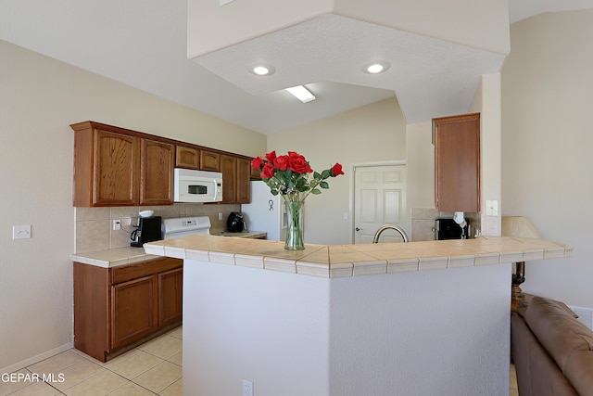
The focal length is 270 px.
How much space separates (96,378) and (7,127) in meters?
2.08

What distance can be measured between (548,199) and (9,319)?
5056 millimetres

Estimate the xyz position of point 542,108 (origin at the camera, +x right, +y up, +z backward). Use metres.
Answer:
(2.59, 0.95, -2.89)

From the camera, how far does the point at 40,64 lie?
231 cm

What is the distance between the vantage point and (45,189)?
7.75 ft

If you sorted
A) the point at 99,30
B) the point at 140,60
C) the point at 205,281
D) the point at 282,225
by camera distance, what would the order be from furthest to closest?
1. the point at 282,225
2. the point at 140,60
3. the point at 99,30
4. the point at 205,281

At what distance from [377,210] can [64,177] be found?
397cm

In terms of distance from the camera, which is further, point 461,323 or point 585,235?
point 585,235

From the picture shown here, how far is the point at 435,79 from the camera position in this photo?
192 cm

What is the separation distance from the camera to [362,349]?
49.1 inches

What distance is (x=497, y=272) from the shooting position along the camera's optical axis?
4.71ft

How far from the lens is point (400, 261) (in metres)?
1.11

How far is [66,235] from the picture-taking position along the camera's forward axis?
2500mm

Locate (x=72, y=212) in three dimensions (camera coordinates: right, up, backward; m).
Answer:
(-2.08, -0.14, -2.54)

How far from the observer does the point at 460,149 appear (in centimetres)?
199

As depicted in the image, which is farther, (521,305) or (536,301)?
(521,305)

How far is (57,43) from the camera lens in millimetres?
2248

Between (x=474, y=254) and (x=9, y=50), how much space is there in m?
3.48

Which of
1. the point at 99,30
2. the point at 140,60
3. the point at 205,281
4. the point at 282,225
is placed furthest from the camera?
the point at 282,225

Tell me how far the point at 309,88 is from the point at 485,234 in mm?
2817

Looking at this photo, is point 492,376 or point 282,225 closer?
point 492,376

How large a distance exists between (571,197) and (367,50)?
2838 millimetres

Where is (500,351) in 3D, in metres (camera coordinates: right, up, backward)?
(1.10, -0.82, -1.47)
